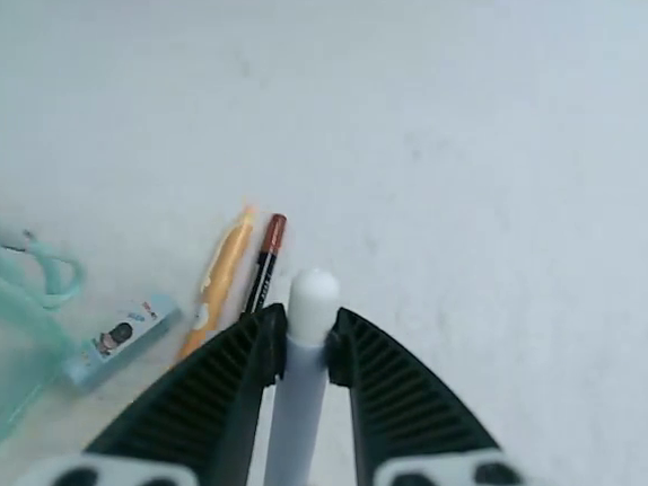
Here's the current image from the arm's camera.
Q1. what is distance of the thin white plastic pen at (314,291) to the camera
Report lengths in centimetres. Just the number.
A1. 12.9

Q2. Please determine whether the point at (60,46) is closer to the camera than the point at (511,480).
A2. No

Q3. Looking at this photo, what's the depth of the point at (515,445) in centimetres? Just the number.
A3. 24.0

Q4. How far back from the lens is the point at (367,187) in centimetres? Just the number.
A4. 30.0

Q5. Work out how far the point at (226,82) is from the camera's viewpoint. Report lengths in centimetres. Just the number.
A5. 33.2

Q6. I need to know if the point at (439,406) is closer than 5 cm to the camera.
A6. No

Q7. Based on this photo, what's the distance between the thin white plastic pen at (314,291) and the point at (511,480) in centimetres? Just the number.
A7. 6.5

